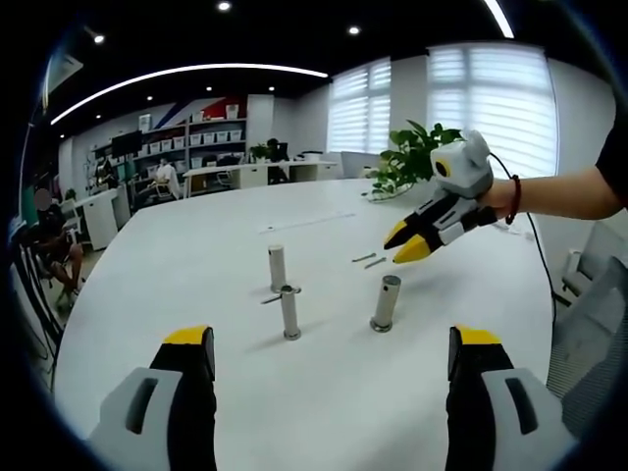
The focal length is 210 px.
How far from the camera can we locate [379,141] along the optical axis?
3161 millimetres

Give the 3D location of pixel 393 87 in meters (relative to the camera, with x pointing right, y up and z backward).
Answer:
(1.065, 2.366, -2.498)

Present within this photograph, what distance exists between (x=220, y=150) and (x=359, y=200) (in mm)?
4968

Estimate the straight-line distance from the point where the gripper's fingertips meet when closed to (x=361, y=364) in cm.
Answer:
9.1

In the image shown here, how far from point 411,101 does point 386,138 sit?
0.805 metres

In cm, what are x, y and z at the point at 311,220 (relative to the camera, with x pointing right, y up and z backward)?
(-3.8, 4.8, -54.5)

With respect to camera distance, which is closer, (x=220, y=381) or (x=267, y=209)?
(x=220, y=381)

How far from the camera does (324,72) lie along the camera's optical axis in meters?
3.513

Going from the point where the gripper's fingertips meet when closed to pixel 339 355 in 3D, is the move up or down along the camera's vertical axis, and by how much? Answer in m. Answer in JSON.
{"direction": "down", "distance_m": 0.058}

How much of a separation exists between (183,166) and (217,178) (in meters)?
1.188

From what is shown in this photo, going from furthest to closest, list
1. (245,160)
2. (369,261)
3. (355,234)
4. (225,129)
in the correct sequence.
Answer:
(225,129), (245,160), (355,234), (369,261)

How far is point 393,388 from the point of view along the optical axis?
5.69 inches

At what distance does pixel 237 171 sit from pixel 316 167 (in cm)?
130.7

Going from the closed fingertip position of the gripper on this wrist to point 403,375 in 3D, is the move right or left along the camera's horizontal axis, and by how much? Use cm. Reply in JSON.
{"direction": "right", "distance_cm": 7.1}

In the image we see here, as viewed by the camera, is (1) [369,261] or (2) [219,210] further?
(2) [219,210]

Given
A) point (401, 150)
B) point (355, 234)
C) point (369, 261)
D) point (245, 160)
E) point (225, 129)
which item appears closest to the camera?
point (369, 261)

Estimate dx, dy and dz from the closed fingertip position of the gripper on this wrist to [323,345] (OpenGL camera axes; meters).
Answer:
(-0.006, -0.052, -0.079)

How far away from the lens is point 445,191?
10.15 inches

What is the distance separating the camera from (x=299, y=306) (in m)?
0.248

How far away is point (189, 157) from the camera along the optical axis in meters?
3.975

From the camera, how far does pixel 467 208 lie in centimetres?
21.0

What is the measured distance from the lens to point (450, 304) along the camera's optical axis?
0.247 metres

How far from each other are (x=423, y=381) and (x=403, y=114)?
3.272 meters

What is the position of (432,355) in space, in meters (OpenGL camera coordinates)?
(0.112, -0.124, -0.173)

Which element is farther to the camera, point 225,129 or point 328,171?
point 225,129

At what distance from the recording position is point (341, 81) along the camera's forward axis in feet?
11.674

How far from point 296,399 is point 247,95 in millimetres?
6117
